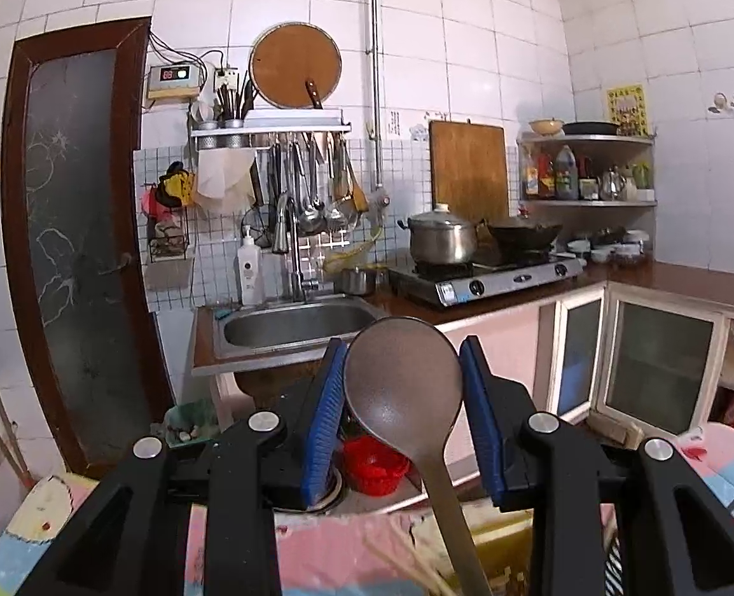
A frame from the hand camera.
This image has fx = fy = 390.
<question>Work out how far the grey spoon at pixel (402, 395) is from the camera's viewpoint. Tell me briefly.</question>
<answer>The grey spoon at pixel (402, 395) has a depth from the camera of 0.107 meters.</answer>
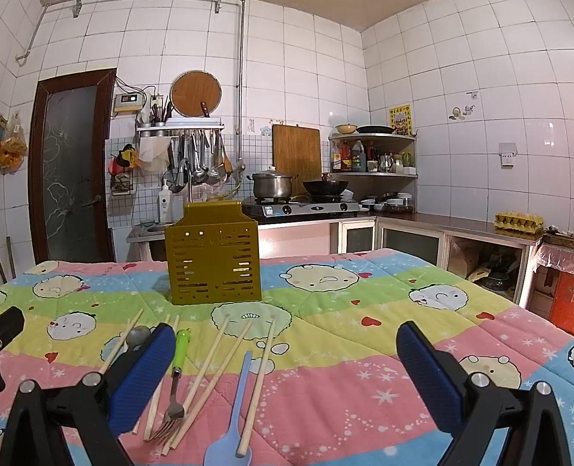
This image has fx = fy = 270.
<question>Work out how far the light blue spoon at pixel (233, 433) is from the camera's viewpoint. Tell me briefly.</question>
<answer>The light blue spoon at pixel (233, 433) has a depth from the camera of 0.161 meters.</answer>
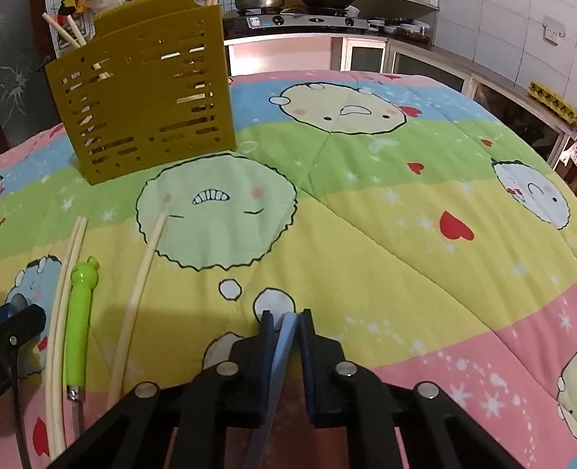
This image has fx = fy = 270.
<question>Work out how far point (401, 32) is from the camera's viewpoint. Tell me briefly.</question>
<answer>Point (401, 32) has a depth from the camera of 1.269 meters.</answer>
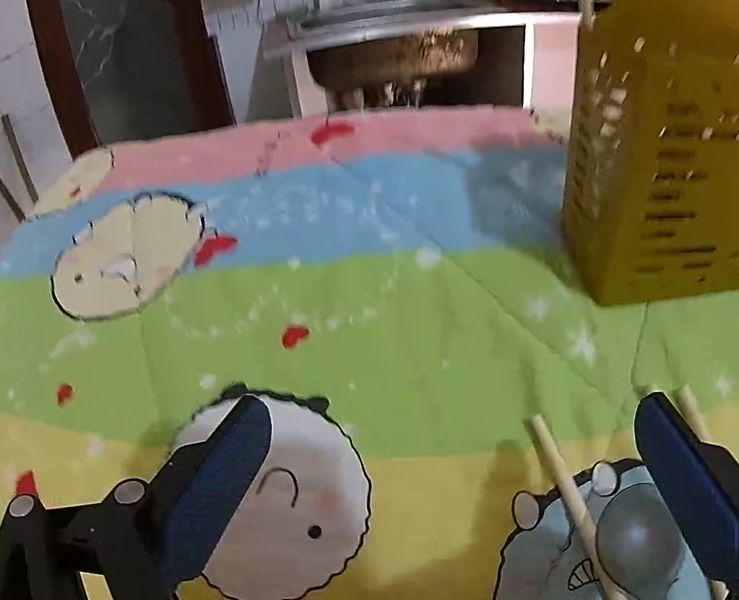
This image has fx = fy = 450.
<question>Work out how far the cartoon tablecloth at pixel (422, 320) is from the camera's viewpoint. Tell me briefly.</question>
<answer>The cartoon tablecloth at pixel (422, 320) has a depth from the camera of 0.214 meters.</answer>
